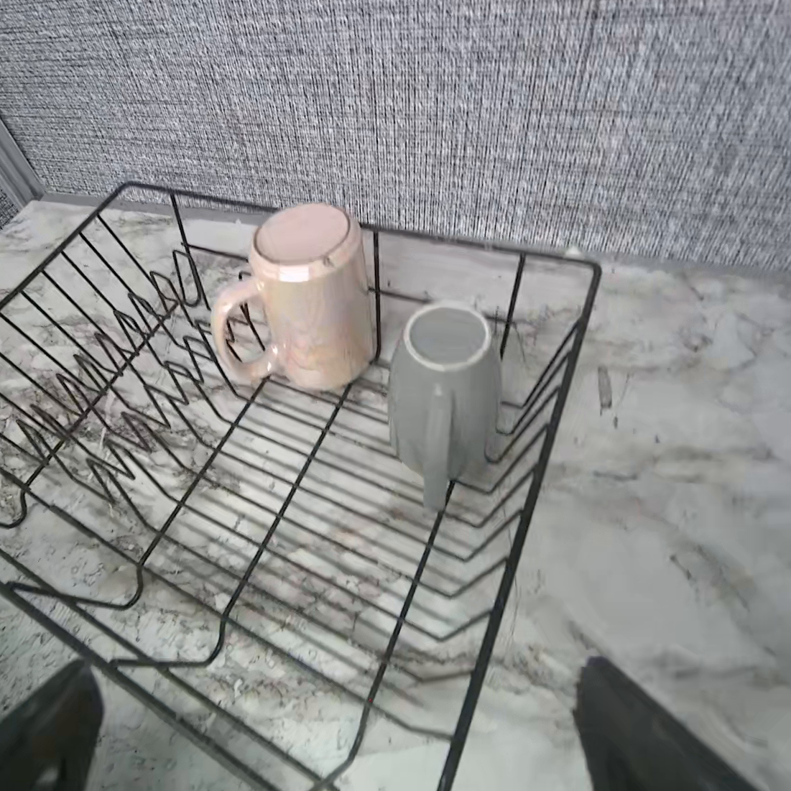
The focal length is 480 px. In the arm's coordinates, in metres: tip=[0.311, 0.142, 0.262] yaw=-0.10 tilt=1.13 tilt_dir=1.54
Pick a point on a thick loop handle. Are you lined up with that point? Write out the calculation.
Thick loop handle: pixel (246, 372)
Spot straight below the gripper: (392, 770)
Offset right in the image ≈ -0.097 m
Offset up in the image ≈ 0.254 m
Image right, in the arm's axes = (cos(yaw), sin(yaw)) = (cos(-0.10), sin(-0.10)) = (0.995, -0.100)
Image up, in the arm's axes = (-sin(yaw), cos(yaw)) = (0.100, 0.995)
Move = offset right × image right + offset up × image up = -0.097 × (0.995, -0.100) + 0.254 × (0.100, 0.995) = (-0.071, 0.262) m
New position = tip + move = (0.311, 0.142) + (-0.071, 0.262) = (0.240, 0.404) m
Length of the move = √((-0.071)² + 0.262²) = 0.271 m
Lined up (within 0.02 m)? 0.271 ≥ 0.02, so no
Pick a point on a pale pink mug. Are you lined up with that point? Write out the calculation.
Pale pink mug: pixel (308, 282)
Spot straight below the gripper: (392, 770)
Offset right in the image ≈ -0.029 m
Offset up in the image ≈ 0.251 m
Image right, in the arm's axes = (cos(yaw), sin(yaw)) = (cos(-0.10), sin(-0.10)) = (0.995, -0.100)
Image up, in the arm's axes = (-sin(yaw), cos(yaw)) = (0.100, 0.995)
Move = offset right × image right + offset up × image up = -0.029 × (0.995, -0.100) + 0.251 × (0.100, 0.995) = (-0.004, 0.253) m
New position = tip + move = (0.311, 0.142) + (-0.004, 0.253) = (0.307, 0.395) m
Length of the move = √((-0.004)² + 0.253²) = 0.253 m
Lined up (within 0.02 m)? 0.253 ≥ 0.02, so no
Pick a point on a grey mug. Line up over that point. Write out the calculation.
Grey mug: pixel (447, 375)
Spot straight below the gripper: (392, 770)
Offset right in the image ≈ 0.053 m
Offset up in the image ≈ 0.171 m
Image right, in the arm's axes = (cos(yaw), sin(yaw)) = (cos(-0.10), sin(-0.10)) = (0.995, -0.100)
Image up, in the arm's axes = (-sin(yaw), cos(yaw)) = (0.100, 0.995)
Move = offset right × image right + offset up × image up = 0.053 × (0.995, -0.100) + 0.171 × (0.100, 0.995) = (0.070, 0.165) m
New position = tip + move = (0.311, 0.142) + (0.070, 0.165) = (0.381, 0.307) m
Length of the move = √(0.070² + 0.165²) = 0.179 m
Lined up before moving (within 0.02 m)? 0.179 ≥ 0.02, so no
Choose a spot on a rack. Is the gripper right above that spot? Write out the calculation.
Rack: pixel (198, 519)
Spot straight below the gripper: (392, 770)
Offset right in the image ≈ -0.147 m
Offset up in the image ≈ 0.164 m
Image right, in the arm's axes = (cos(yaw), sin(yaw)) = (cos(-0.10), sin(-0.10)) = (0.995, -0.100)
Image up, in the arm's axes = (-sin(yaw), cos(yaw)) = (0.100, 0.995)
Move = offset right × image right + offset up × image up = -0.147 × (0.995, -0.100) + 0.164 × (0.100, 0.995) = (-0.130, 0.178) m
New position = tip + move = (0.311, 0.142) + (-0.130, 0.178) = (0.181, 0.320) m
Length of the move = √((-0.130)² + 0.178²) = 0.220 m
Lined up (within 0.02 m)? 0.220 ≥ 0.02, so no
